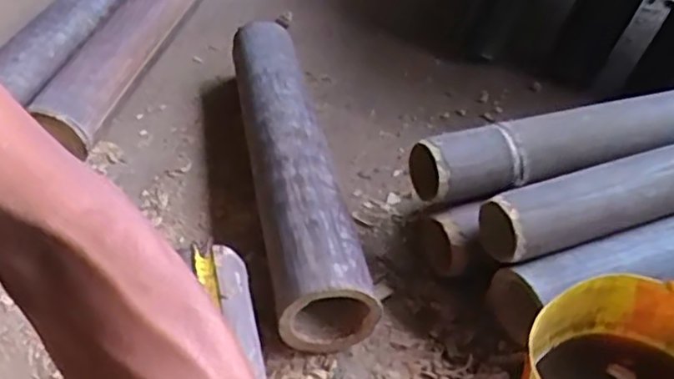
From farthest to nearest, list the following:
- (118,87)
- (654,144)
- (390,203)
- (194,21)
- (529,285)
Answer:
(194,21), (118,87), (390,203), (654,144), (529,285)

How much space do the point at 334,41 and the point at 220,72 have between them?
0.787 feet

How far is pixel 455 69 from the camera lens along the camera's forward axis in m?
0.872

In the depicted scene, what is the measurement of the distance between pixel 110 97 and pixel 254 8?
0.313 metres

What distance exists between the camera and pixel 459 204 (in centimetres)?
60.1

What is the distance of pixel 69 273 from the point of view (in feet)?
0.831

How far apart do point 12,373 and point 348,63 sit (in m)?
0.695

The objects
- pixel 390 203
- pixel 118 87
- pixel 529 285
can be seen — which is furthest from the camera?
pixel 118 87

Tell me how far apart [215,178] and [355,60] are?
16.22 inches

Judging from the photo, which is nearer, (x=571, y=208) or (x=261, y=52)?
(x=571, y=208)

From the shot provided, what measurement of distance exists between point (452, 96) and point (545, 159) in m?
0.316

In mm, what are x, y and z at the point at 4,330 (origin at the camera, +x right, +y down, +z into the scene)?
(-285, 120, 569)

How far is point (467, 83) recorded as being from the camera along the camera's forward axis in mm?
841

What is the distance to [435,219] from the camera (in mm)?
586

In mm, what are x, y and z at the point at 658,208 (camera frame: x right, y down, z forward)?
(264, 15, 545)

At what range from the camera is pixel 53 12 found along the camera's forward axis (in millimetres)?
868

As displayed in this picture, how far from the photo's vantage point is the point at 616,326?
1.666 ft

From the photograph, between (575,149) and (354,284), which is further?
(575,149)

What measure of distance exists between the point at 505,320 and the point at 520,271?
5.8cm

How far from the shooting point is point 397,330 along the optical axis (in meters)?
0.572

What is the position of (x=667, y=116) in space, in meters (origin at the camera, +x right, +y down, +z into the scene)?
(0.302, -0.067, 0.607)

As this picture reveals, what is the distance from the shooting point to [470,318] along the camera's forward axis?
574 millimetres

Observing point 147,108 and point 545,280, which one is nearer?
point 545,280
